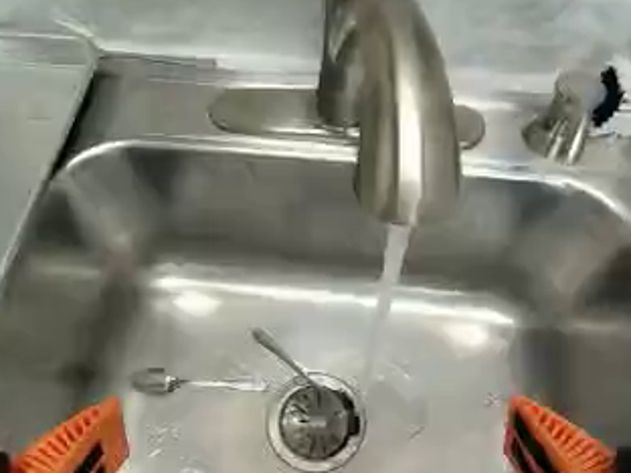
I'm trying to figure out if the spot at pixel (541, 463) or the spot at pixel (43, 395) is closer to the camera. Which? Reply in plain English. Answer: The spot at pixel (541, 463) is the nearer one.
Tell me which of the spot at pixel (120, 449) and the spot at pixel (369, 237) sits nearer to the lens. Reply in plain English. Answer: Going with the spot at pixel (120, 449).
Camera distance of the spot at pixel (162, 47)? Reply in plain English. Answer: It's roughly 53.0 cm from the lens.
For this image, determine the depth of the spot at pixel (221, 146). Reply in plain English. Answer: Looks like 47.3 cm.
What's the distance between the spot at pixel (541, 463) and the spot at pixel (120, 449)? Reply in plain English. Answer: roughly 14.7 cm
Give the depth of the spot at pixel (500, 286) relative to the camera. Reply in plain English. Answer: The spot at pixel (500, 286) sits about 55.8 cm away.
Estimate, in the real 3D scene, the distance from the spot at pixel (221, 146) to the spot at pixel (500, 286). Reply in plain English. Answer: Somewhere around 34.6 cm.
